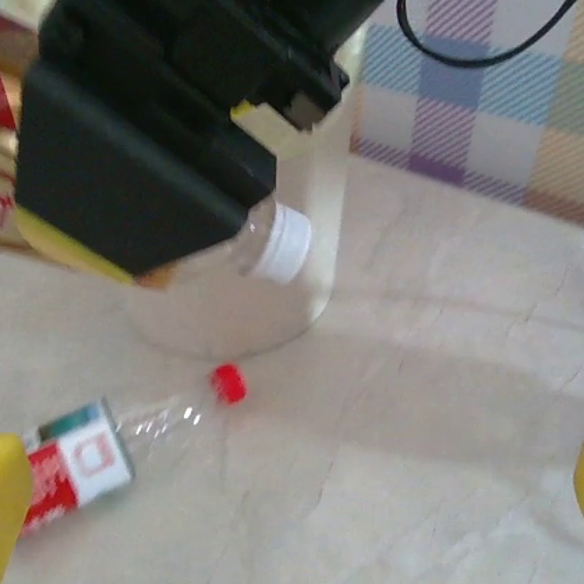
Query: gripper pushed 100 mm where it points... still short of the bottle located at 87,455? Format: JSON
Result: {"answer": true}
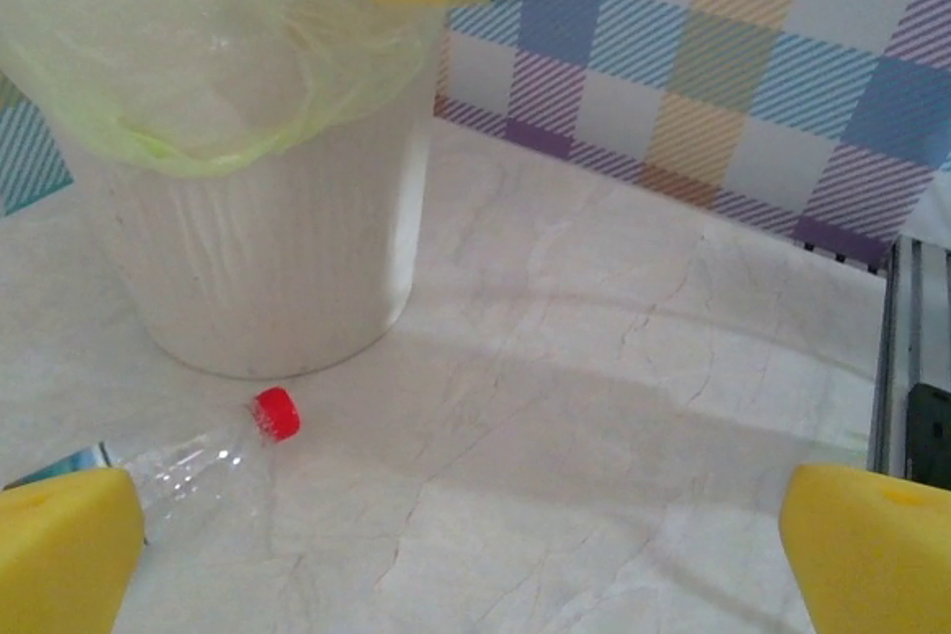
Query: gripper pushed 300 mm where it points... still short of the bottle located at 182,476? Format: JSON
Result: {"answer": false}
